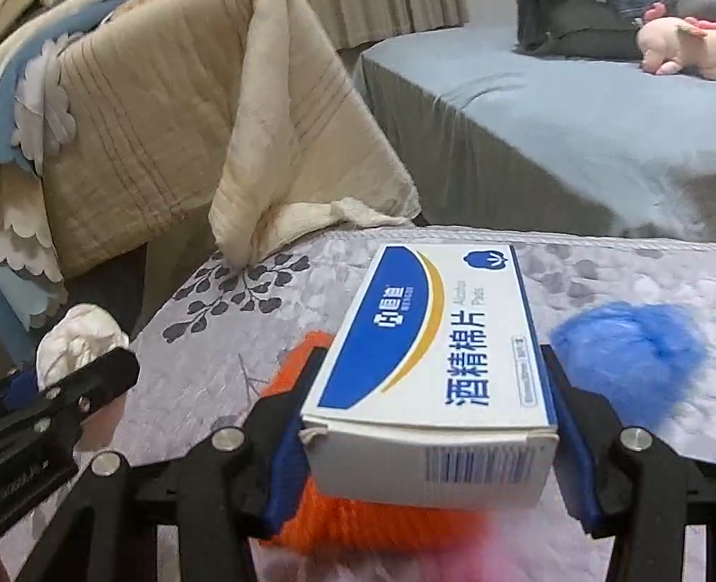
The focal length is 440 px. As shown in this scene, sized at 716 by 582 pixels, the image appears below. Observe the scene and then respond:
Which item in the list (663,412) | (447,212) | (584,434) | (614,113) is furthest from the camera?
(447,212)

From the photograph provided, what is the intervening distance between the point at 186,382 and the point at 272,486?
0.298m

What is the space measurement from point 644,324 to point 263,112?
0.367m

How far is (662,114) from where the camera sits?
56.9 cm

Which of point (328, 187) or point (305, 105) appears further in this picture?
point (328, 187)

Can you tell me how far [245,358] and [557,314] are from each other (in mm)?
247

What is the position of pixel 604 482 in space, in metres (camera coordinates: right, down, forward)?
(0.044, 0.037, 0.065)

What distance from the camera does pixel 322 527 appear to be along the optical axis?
0.185 m

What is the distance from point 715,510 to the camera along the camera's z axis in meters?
0.054

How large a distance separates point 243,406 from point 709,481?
0.295 m

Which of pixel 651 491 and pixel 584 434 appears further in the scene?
pixel 584 434

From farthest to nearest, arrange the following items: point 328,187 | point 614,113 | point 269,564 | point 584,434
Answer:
point 614,113
point 328,187
point 269,564
point 584,434

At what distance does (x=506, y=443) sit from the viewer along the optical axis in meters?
0.082

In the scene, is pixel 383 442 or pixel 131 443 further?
pixel 131 443

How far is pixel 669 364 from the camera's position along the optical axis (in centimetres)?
18.5

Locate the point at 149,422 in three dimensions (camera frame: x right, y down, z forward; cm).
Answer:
(-17.4, 10.9, 31.7)

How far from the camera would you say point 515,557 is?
0.179 meters

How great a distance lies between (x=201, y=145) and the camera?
1.545 feet

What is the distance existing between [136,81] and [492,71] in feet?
2.985

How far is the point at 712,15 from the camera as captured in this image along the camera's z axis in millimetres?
697

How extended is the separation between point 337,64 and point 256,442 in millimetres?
495

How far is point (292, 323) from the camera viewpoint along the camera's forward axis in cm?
36.5

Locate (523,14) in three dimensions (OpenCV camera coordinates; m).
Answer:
(0.498, -0.882, 1.106)
